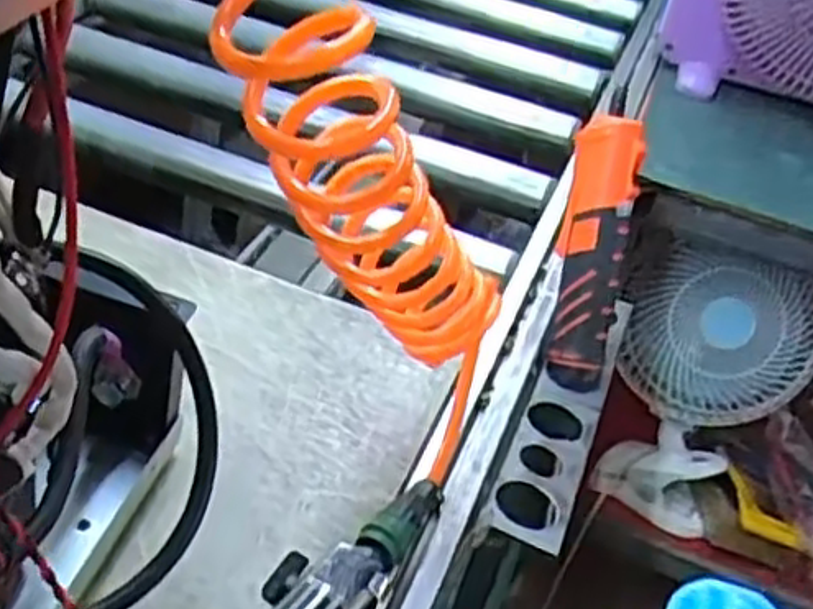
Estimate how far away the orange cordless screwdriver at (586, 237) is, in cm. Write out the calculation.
Edges: (614, 115), (565, 389)
Real span parallel to the image plane ≈ 20.6 cm
Span in pixels = √((614 - 565)² + (389 - 115)²) = 278 px
Focal length ≈ 980 px
Depth = focal length · real span / span in pixels = 980 · 20.6 / 278 = 72.6 cm
